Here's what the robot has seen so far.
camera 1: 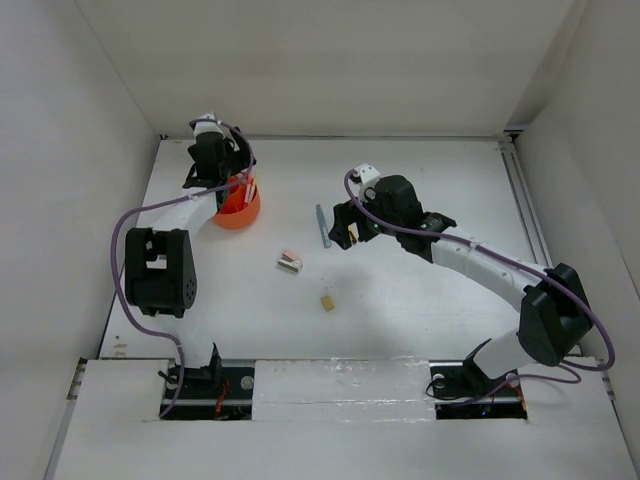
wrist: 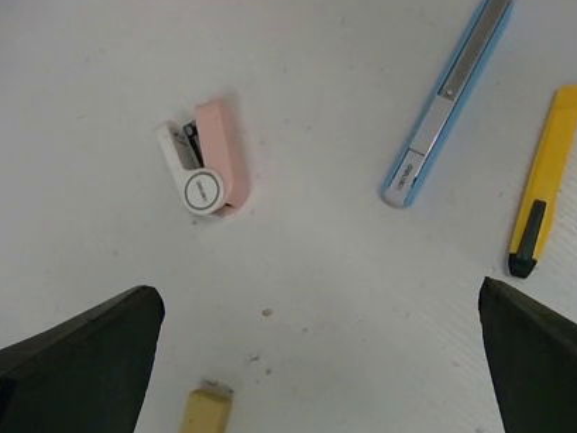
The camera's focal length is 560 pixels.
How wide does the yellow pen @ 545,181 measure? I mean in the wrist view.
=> 1.6 cm.
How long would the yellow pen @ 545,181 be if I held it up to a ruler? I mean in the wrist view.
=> 10.1 cm.
